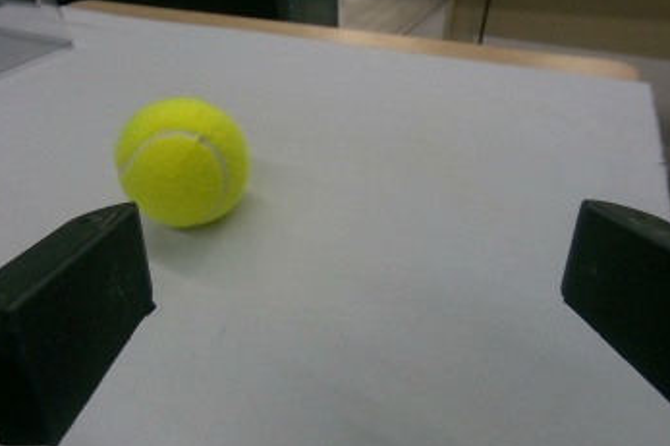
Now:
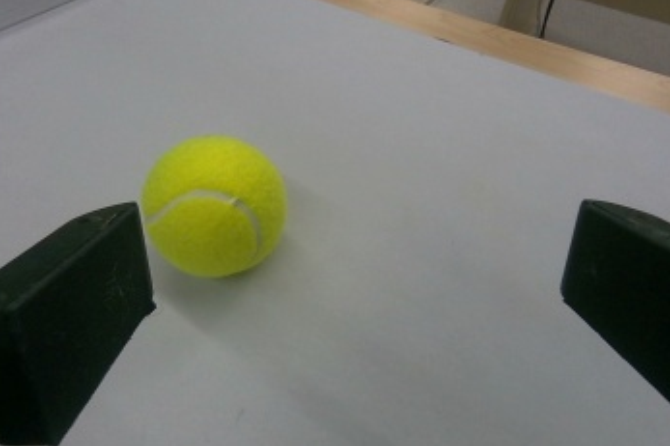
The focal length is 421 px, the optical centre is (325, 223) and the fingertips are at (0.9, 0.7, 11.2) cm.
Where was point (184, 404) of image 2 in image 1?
[168, 332]
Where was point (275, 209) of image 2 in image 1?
[236, 149]
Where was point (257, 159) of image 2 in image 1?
[216, 110]
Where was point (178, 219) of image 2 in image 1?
[149, 158]
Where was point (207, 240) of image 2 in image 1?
[177, 173]
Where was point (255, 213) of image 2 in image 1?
[219, 150]
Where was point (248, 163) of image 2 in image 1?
[208, 110]
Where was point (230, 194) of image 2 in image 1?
[194, 132]
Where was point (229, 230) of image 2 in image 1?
[196, 163]
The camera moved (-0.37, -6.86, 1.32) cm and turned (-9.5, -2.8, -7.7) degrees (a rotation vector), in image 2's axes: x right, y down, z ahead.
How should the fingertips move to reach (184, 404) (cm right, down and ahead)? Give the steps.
Same point in image 1: (168, 332)
Lens distortion: small
Without the rotation = (168, 332) rotated by (9.5, 2.8, 7.7) degrees = (186, 239)
Parallax in y = 239 - 404 = -165 px
Pixels from centre = 239 - 223 = 16 px
Depth = (focal length * move down - pixels from centre * move ahead) / parallax = (421 * (-6.86) - 16 * 1.32) / (-165) = (-2888.06 - 21.12) / (-165) = -2909.18 / (-165) = 17.6 cm
Right of the camera = (x - centre x) * depth / focal length = (184 - 325) * 17.6 / 421 = -5.9 cm
Down from the camera = (y - centre y) * depth / focal length = (404 - 223) * 17.6 / 421 = 7.6 cm
From the fingertips = (right, down, depth) - fingertips = (-5.9, 7.6, 17.6) - (0.9, 0.7, 11.2) = (-6.8, 6.9, 6.4) cm
Between the fingers? no
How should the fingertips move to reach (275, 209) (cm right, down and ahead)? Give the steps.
Same point in image 1: (236, 149)
Lens distortion: small
Without the rotation = (236, 149) rotated by (9.5, 2.8, 7.7) degrees = (270, 65)
Parallax in y = 65 - 209 = -144 px
Pixels from centre = 65 - 223 = -158 px
Depth = (focal length * move down - pixels from centre * move ahead) / parallax = (421 * (-6.86) - (-158) * 1.32) / (-144) = (-2888.06 - (-208.56)) / (-144) = -2679.5 / (-144) = 18.6 cm
Right of the camera = (x - centre x) * depth / focal length = (275 - 325) * 18.6 / 421 = -2.2 cm
Down from the camera = (y - centre y) * depth / focal length = (209 - 223) * 18.6 / 421 = -0.6 cm
From the fingertips = (right, down, depth) - fingertips = (-2.2, -0.6, 18.6) - (0.9, 0.7, 11.2) = (-3.1, -1.3, 7.4) cm
Between the fingers? no
